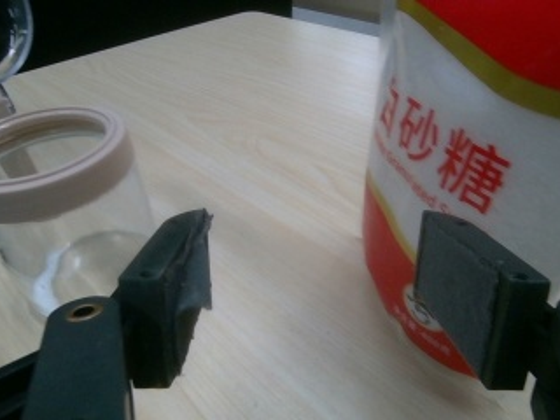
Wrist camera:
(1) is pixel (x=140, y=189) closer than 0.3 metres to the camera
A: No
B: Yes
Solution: B
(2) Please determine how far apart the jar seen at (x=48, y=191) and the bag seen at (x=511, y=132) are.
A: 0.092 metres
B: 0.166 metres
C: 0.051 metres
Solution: B
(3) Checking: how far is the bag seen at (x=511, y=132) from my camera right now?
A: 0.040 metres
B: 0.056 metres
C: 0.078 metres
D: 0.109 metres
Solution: D
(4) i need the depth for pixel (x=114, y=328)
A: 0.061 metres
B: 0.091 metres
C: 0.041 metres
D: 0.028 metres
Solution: A
